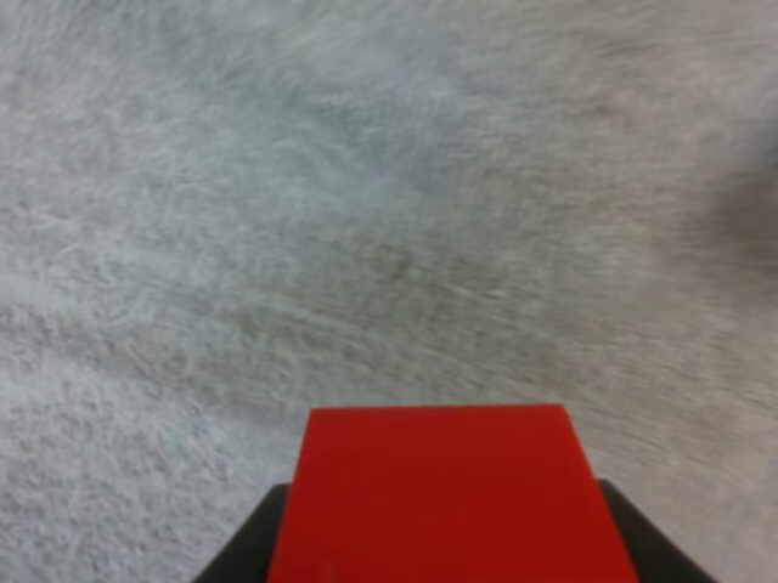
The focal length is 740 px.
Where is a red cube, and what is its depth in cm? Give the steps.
Location: (444, 487)
Endpoints: (288, 493), (602, 493)
Size in the image = 602 - 288 = 314 px
Actual size: about 3.8 cm
Distance from the camera = focal length * actual size / size in the image = 740 * 3.8 / 314 = 9.0 cm
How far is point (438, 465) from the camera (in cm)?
9.5
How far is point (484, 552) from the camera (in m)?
0.081
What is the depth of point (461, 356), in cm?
20.8
